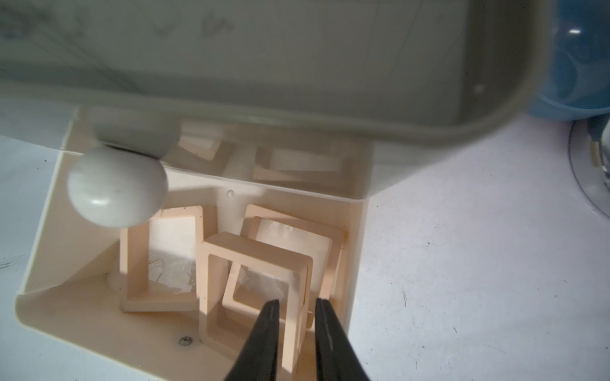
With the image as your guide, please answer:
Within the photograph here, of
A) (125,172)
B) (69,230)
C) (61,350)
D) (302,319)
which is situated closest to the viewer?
(125,172)

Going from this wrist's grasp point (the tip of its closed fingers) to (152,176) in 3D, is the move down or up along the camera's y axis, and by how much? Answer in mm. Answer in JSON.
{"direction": "up", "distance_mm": 55}

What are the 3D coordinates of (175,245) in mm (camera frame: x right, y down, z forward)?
(-98, 42, 173)

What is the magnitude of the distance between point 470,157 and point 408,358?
0.204 m

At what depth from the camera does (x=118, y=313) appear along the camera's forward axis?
0.150 metres

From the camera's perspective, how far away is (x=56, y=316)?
13.4cm

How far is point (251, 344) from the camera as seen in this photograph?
0.224ft

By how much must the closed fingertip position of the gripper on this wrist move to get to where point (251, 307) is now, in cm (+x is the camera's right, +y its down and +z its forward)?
(-3.1, 2.3, 4.9)

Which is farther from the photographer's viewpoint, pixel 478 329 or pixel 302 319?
pixel 478 329

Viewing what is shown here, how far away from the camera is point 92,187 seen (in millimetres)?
66

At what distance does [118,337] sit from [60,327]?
33 millimetres

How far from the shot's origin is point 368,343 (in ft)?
0.711

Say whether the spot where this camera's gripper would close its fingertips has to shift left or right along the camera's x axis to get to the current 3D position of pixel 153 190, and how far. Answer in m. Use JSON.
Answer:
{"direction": "left", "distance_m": 0.052}

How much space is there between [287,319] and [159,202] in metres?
0.083

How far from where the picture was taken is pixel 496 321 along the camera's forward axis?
8.14 inches

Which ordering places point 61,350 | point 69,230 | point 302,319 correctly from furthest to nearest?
1. point 61,350
2. point 69,230
3. point 302,319

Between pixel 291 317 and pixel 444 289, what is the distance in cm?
18.6

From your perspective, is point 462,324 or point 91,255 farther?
point 462,324

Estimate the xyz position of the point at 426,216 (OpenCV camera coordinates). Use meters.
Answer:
(0.138, 0.025, 0.227)

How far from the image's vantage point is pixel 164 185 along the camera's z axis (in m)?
0.082

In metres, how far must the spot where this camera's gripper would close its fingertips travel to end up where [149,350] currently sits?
0.103

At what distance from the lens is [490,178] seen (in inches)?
8.86

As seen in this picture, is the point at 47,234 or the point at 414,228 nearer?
the point at 47,234

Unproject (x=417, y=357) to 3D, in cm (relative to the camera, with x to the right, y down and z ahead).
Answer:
(11.9, 15.4, 21.0)

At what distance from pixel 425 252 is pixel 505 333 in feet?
0.317

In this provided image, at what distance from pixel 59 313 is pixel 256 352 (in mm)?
160

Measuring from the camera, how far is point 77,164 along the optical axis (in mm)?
68
